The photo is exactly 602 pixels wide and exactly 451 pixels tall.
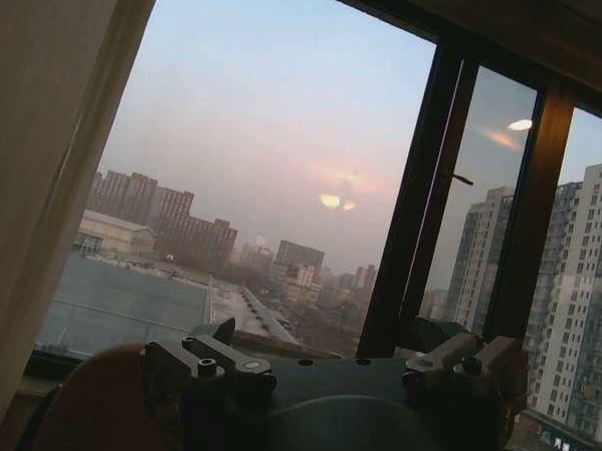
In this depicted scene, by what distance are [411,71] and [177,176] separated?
0.813m

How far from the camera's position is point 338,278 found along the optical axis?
4.052ft

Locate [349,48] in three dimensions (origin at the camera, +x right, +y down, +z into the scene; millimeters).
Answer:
(153, -559, 1274)

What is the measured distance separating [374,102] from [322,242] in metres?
0.478

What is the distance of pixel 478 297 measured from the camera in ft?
4.219

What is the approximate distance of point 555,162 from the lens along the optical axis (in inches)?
52.71

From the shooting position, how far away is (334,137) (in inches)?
49.34

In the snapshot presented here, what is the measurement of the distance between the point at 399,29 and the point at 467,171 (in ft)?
1.701

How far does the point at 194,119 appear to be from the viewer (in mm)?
1160

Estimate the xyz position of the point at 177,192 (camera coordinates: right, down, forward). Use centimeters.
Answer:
(-35.1, -9.3, 114.3)

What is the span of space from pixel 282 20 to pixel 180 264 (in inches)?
31.49

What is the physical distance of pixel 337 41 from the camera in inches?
49.81

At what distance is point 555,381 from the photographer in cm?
134.7

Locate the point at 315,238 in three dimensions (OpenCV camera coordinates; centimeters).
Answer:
(4.4, 4.1, 123.3)

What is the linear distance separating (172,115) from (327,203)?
51.9 cm

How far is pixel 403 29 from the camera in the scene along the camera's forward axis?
1326mm

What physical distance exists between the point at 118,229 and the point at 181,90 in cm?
43.1

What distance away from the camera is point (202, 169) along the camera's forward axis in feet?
3.807
